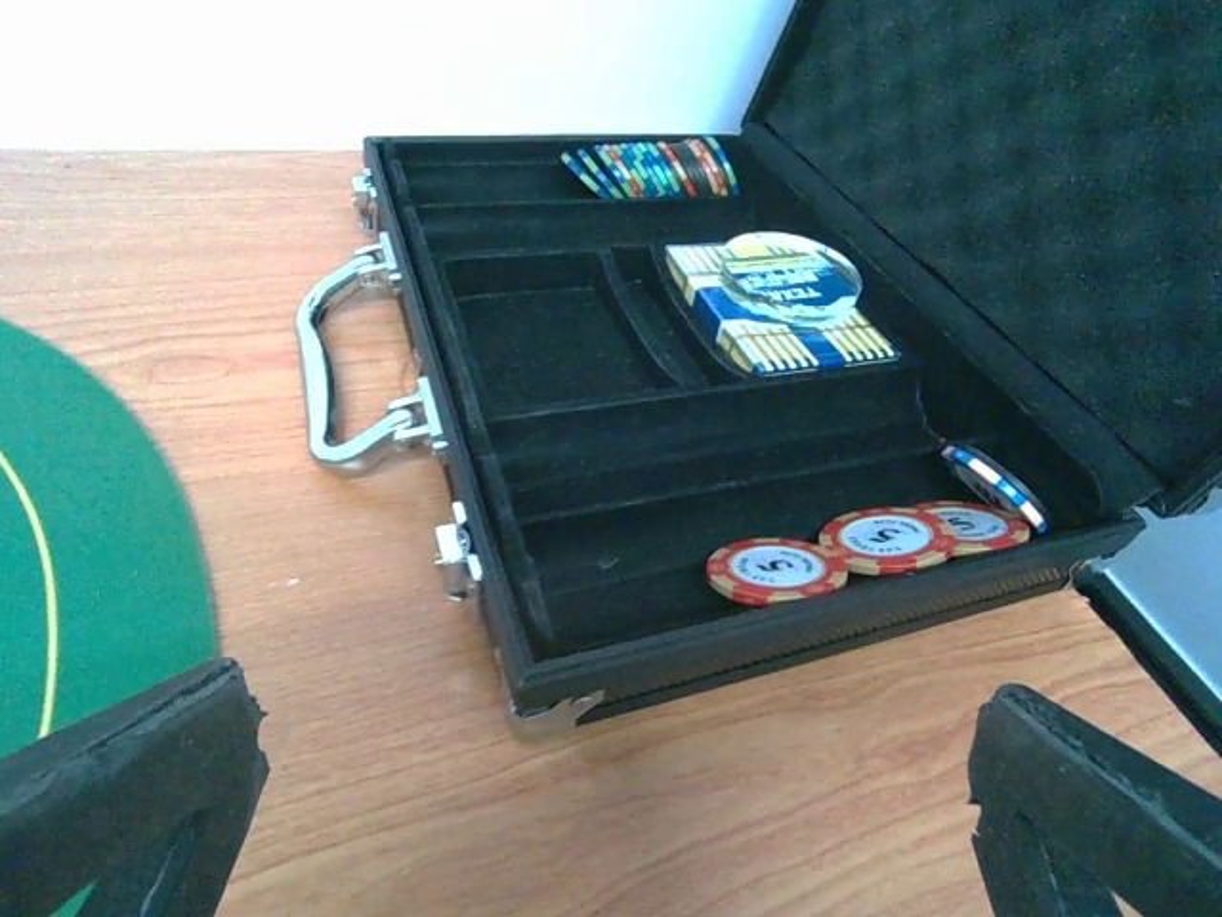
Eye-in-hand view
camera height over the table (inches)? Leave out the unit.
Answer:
7.3
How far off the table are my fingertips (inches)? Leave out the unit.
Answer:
3.8
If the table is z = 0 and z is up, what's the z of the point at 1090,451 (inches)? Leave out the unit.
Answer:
1.6
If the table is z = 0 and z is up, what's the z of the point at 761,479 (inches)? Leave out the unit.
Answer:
0.9
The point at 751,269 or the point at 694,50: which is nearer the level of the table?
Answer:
point at 751,269
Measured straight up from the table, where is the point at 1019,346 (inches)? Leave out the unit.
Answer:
1.8
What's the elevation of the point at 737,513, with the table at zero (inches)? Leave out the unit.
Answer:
0.6
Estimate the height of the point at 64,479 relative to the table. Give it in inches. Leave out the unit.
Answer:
0.0
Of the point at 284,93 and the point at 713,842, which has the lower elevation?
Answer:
point at 713,842
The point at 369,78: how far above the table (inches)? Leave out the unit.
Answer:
1.6
